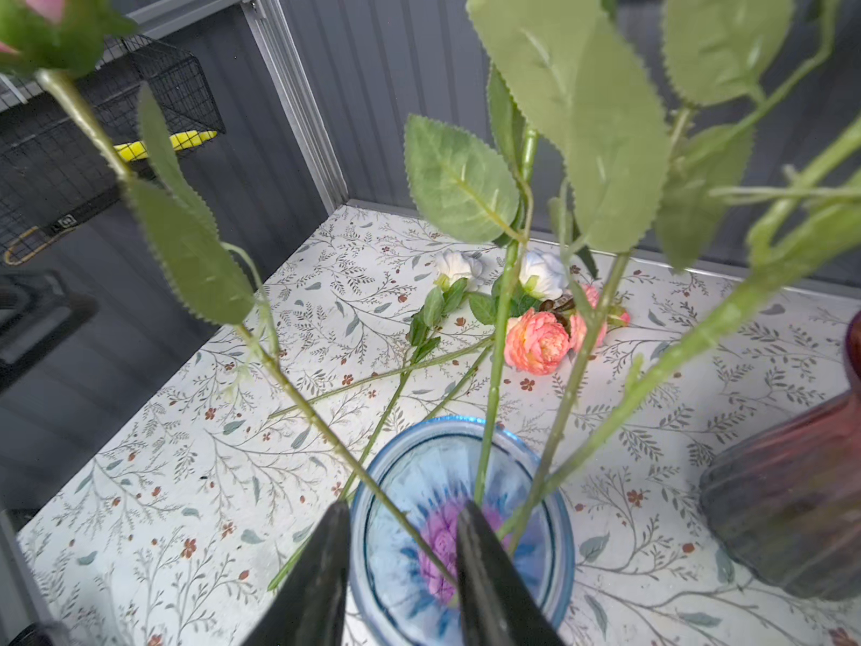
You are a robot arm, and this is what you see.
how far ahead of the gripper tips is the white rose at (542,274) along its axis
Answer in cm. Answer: 37.7 cm
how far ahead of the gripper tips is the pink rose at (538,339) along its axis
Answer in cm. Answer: 29.0 cm
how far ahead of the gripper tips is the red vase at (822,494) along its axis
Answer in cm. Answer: 8.0 cm
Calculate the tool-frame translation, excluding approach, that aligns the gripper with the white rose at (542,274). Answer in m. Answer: right: 0.186 m, down: 0.080 m
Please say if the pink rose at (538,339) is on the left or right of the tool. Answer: right
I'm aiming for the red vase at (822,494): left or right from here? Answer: right
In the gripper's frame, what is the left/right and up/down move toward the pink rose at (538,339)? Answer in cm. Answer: right: 15.7 cm, down: 12.0 cm
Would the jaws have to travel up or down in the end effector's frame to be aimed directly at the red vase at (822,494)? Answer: down
